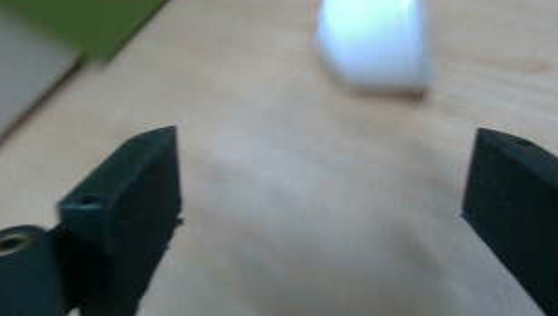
depth of point (64, 4) (millimeters) ... 138
point (485, 163) depth from viewpoint (millimeters) ... 89
camera range to point (302, 28) (millimeters) ... 170
